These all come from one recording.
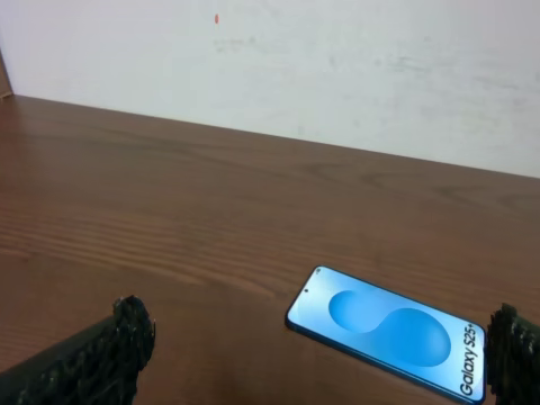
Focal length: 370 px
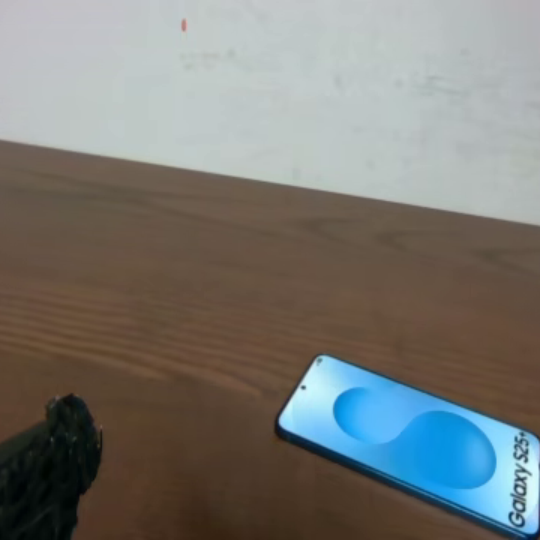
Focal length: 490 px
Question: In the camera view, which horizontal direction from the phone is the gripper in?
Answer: Left

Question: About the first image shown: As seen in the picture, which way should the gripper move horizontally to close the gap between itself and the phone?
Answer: Right

